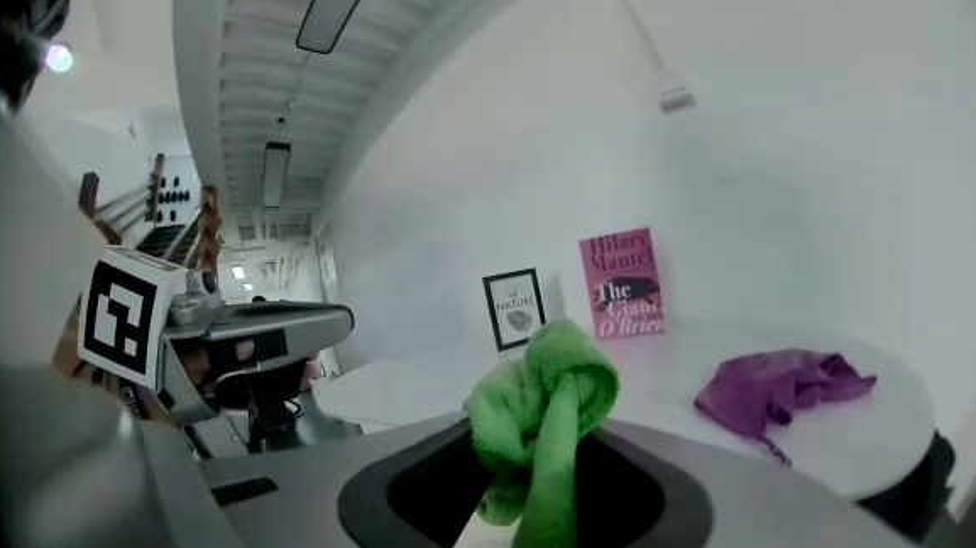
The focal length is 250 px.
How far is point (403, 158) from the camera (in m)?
1.19
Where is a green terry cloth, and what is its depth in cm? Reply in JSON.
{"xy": [543, 388], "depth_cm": 9.4}
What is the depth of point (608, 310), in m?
0.56
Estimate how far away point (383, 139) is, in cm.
132.9
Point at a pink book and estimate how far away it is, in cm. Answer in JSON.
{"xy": [618, 264], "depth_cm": 53.4}
